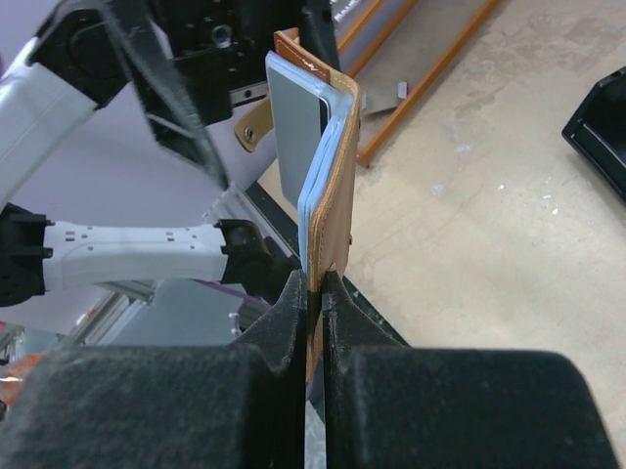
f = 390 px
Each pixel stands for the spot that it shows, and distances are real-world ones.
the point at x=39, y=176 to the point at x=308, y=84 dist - 62.4 centimetres.
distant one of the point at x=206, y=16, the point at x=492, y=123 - The point at x=492, y=123.
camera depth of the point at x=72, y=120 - 30.4 centimetres.
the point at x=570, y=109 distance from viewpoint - 47.7 centimetres.
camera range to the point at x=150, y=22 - 20.7 centimetres.
